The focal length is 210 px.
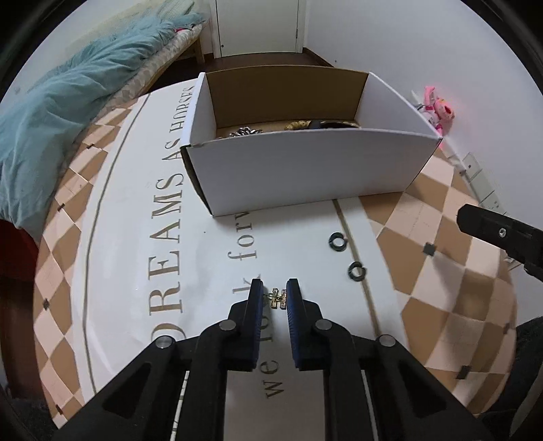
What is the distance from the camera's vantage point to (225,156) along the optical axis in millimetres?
103

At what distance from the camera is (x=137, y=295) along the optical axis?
0.124 m

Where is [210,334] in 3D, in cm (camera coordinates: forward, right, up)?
(6.5, -2.2, -3.7)

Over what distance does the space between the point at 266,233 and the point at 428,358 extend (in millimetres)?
162

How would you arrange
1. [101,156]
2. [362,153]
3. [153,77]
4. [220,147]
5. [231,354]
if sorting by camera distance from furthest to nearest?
[153,77] > [101,156] > [362,153] > [220,147] > [231,354]

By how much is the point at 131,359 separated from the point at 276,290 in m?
0.119

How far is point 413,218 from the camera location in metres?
0.158

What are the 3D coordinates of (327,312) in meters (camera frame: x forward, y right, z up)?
(0.124, 0.035, -0.052)

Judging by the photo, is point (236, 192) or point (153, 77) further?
point (153, 77)

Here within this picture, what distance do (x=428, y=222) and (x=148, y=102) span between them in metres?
0.429

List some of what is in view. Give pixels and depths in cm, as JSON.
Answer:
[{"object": "white cardboard box", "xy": [305, 169], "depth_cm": 12.5}, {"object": "small gold earring", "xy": [275, 298], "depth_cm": 12.8}]

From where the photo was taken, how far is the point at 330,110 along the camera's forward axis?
0.205 m

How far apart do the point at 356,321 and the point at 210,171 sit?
0.427ft

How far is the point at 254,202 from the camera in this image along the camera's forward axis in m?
0.148

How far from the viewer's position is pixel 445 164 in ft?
0.643

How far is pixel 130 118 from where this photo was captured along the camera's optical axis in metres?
0.237

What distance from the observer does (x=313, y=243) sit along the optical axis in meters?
0.146
